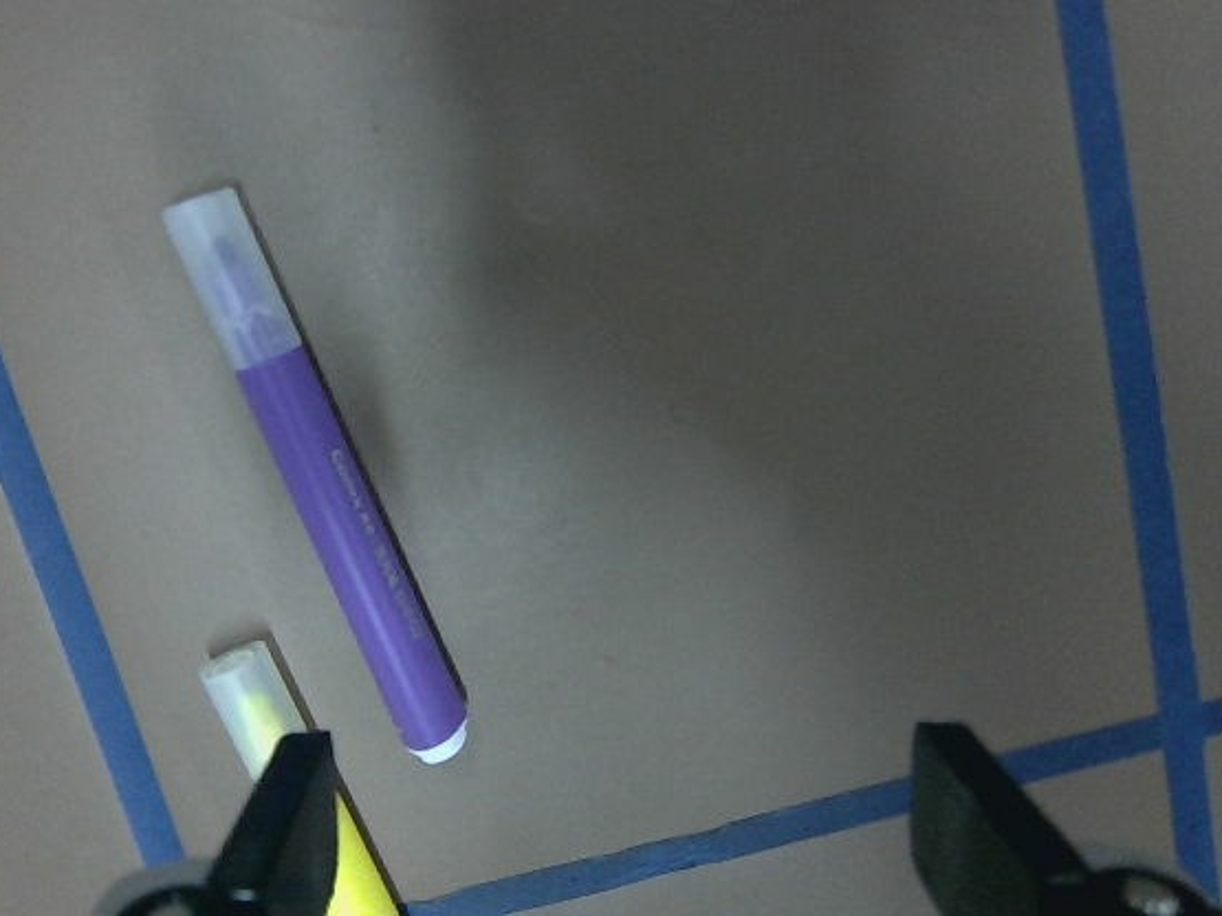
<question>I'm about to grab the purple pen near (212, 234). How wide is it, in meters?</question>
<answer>0.015 m</answer>
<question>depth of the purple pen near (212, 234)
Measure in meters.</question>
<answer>0.202 m</answer>
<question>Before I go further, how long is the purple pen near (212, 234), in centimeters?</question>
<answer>12.8 cm</answer>
